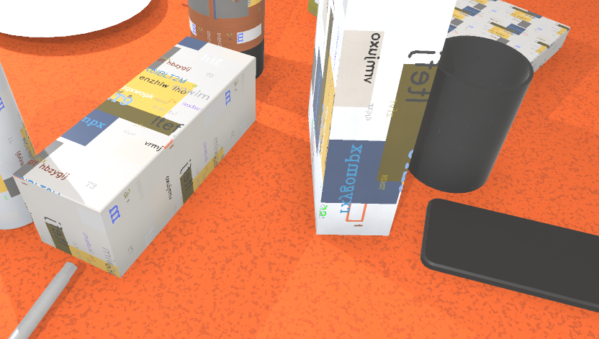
the mug at (469, 113) or the spot at (251, 164) in front	mug at (469, 113)
d_depth(the spot at (254, 42), the spot at (95, 142)) (meters)	0.159
closer one (the spot at (464, 191), the spot at (371, 110))	spot at (371, 110)
camera depth of the box at (140, 155) (meters)	0.356
camera depth of the spot at (474, 160) (meters)	0.424
